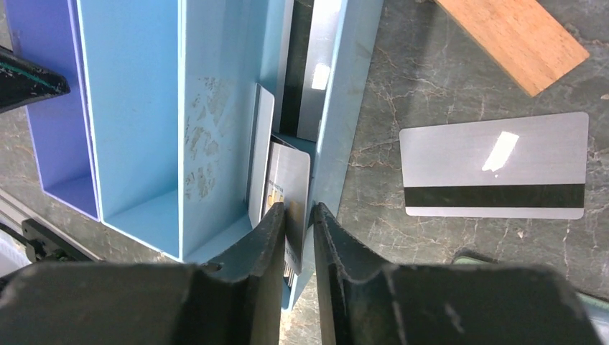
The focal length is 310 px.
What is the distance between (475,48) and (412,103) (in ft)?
0.129

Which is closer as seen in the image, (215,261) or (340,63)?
(215,261)

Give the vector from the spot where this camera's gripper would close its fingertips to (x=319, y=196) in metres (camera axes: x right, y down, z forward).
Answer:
(0.010, -0.006, 0.003)

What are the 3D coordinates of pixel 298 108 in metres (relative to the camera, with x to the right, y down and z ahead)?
(-0.003, -0.043, 0.204)

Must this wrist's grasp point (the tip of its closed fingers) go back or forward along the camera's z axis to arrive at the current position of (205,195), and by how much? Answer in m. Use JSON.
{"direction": "forward", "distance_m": 0.035}

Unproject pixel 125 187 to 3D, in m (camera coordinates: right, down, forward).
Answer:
(-0.125, 0.010, 0.217)

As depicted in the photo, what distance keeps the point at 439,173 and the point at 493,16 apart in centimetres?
8.1

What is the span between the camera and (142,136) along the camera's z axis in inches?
8.82

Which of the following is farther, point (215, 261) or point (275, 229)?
point (275, 229)

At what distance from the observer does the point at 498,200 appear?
168 mm

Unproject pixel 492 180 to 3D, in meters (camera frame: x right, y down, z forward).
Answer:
(0.102, 0.004, 0.167)

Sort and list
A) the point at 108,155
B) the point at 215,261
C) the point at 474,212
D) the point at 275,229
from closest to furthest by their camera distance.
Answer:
the point at 215,261 < the point at 275,229 < the point at 474,212 < the point at 108,155

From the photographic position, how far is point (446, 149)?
17.3 cm

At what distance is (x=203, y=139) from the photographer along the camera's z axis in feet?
0.567

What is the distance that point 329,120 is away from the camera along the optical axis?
0.443 feet

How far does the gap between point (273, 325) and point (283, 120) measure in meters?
0.146

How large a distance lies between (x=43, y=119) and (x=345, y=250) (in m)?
0.255

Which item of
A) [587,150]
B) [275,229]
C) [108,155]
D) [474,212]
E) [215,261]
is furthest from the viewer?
[108,155]

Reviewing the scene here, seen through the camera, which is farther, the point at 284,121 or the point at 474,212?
the point at 284,121

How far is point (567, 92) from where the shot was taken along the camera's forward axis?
0.143 meters

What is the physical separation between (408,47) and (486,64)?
0.040 m

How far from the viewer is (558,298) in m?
0.032

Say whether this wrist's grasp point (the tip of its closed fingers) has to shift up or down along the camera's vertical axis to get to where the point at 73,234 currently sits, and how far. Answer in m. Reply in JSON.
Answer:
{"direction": "down", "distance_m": 0.060}

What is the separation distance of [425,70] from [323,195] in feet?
0.285

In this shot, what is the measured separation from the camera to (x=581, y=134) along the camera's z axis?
0.477ft

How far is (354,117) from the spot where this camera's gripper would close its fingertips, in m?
0.065

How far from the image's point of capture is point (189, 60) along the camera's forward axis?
0.493ft
